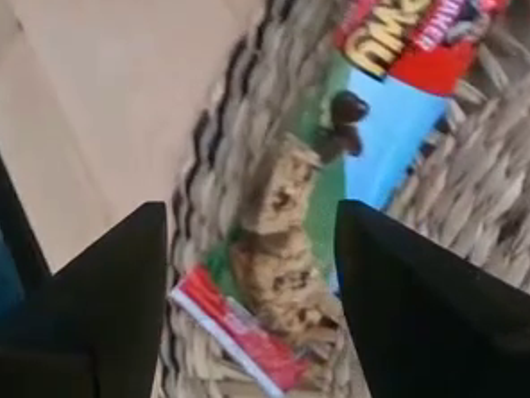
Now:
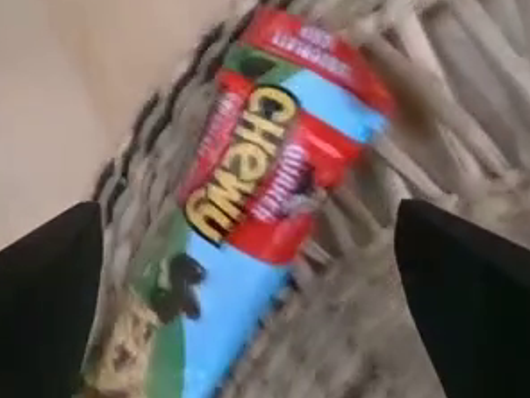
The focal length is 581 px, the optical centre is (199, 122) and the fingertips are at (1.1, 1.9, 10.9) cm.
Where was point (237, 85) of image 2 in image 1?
out of view
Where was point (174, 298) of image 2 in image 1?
[336, 136]
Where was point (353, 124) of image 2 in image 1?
out of view
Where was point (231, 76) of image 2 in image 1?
out of view
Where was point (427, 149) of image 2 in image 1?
out of view
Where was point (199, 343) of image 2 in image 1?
[360, 177]
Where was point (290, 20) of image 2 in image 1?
out of view
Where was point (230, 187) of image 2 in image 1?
[392, 21]
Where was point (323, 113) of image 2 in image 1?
out of view
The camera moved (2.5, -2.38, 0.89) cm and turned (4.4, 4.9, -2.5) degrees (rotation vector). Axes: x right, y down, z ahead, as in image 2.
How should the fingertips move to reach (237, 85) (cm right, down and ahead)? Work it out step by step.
Match in image 1: out of view, so can't triangulate
Estimated depth ≈ 13.0 cm
Right of the camera = (x - centre x) × depth / focal length = (237 - 199) × 13.0 / 581 = 0.9 cm
Down from the camera = (y - centre y) × depth / focal length = (85 - 122) × 13.0 / 581 = -0.8 cm
From the fingertips = (right, down, depth) - fingertips = (0.9, -0.8, 13.0) - (1.1, 1.9, 10.9) = (-0.2, -2.7, 2.1) cm
Between the fingers? no
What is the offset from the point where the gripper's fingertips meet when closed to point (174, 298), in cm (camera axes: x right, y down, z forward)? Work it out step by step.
Match in image 1: (336, 136)
Lens distortion: small
Without the rotation = (336, 136) rotated by (-4.4, -4.9, 2.5) degrees = (283, 185)
Parallax in y = 185 - 298 = -113 px
Pixels from centre = 185 - 122 = 63 px
Depth = (focal length × move down - pixels from centre × move ahead) / parallax = (581 × (-2.38) - 63 × 0.89) / (-113) = (-1382.78 - 56.07) / (-113) = -1438.85 / (-113) = 12.7 cm
Right of the camera = (x - centre x) × depth / focal length = (174 - 199) × 12.7 / 581 = -0.5 cm
Down from the camera = (y - centre y) × depth / focal length = (298 - 122) × 12.7 / 581 = 3.8 cm
From the fingertips = (right, down, depth) - fingertips = (-0.5, 3.8, 12.7) - (1.1, 1.9, 10.9) = (-1.6, 1.9, 1.8) cm
Between the fingers? no
